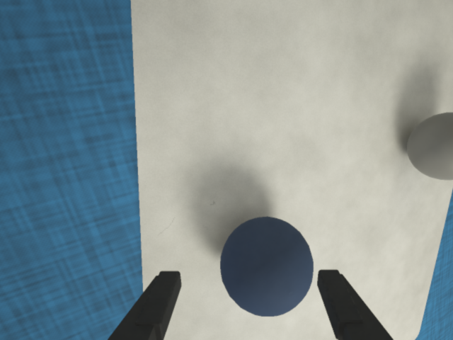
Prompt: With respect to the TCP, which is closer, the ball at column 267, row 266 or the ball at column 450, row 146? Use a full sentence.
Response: Considering the ball at column 267, row 266 and the ball at column 450, row 146, the one nearest the gripper tips turns out to be the ball at column 267, row 266.

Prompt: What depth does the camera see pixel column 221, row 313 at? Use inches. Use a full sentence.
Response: Looking through the camera, pixel column 221, row 313 is about 8 in away.

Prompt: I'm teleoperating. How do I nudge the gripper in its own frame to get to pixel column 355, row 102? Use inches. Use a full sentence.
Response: The end effector reaches pixel column 355, row 102 with its fingertips after moving 4 in to the right, 3 in up and 6 in forward.

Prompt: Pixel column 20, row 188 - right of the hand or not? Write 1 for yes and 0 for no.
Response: 0

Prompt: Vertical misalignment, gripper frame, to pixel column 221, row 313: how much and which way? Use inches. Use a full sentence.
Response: In the tool frame, pixel column 221, row 313's up/down displacement from the approach line is 4 in down.

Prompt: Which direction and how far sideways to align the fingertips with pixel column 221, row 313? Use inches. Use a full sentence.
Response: To line the gripper up with pixel column 221, row 313, it needs to move 1 in to the left.

